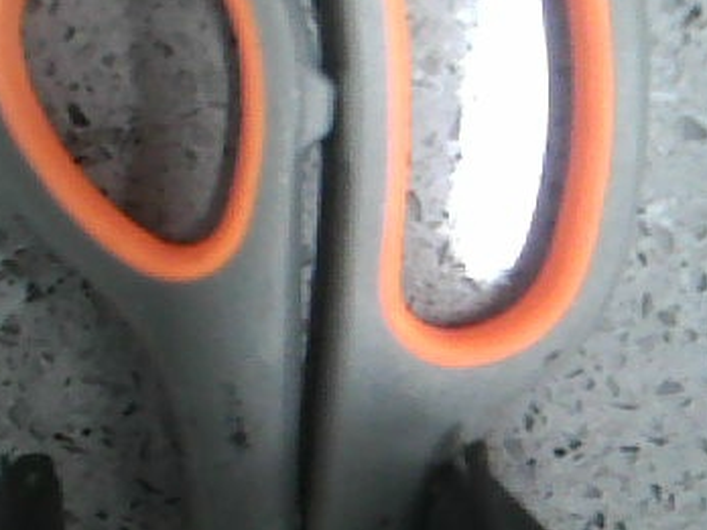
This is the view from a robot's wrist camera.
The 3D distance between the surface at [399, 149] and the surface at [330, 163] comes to 0.8 cm.
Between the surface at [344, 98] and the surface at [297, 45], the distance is 0.8 cm.
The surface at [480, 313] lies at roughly 12.8 cm from the camera.
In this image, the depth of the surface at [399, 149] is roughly 11.7 cm.
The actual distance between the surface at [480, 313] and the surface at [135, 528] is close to 5.3 cm.
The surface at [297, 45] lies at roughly 11.4 cm from the camera.
